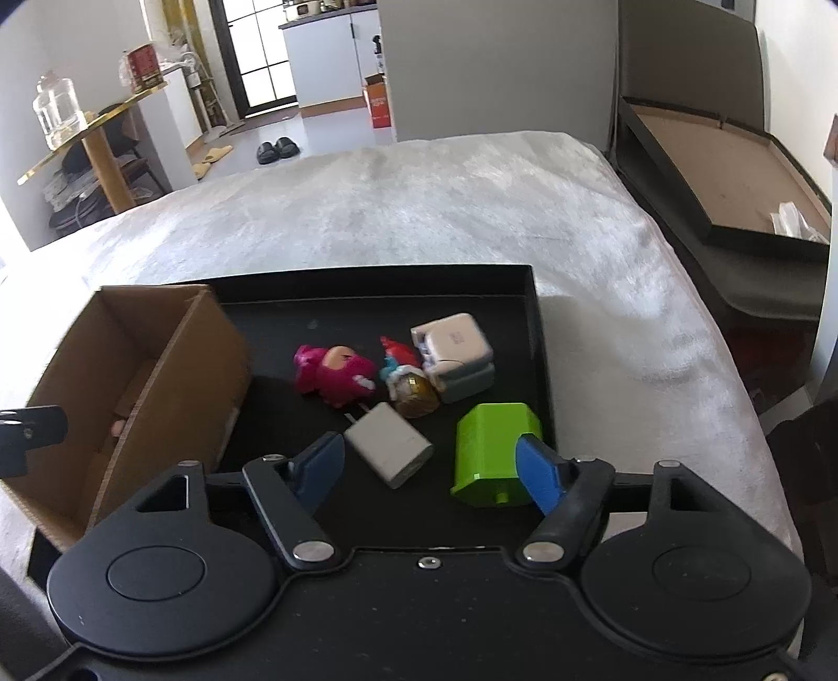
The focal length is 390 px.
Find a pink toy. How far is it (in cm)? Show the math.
Position in the image: (335, 372)
Edges: (334, 406), (335, 346)
Apparent size = √((335 − 334)² + (406 − 346)²) = 60 px
True size ≈ 4.1 cm
Depth = focal length × true size / apparent size = 390 × 4.1 / 60 = 26.6 cm
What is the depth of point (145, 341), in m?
0.288
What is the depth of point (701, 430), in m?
0.221
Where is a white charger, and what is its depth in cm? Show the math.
Position in the image: (388, 443)
Edges: (367, 462), (409, 424)
Apparent size = √((409 − 367)² + (462 − 424)²) = 57 px
True size ≈ 3.5 cm
Depth = focal length × true size / apparent size = 390 × 3.5 / 57 = 23.9 cm
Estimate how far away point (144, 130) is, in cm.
115.9
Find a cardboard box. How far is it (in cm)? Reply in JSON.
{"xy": [132, 343], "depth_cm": 29.3}
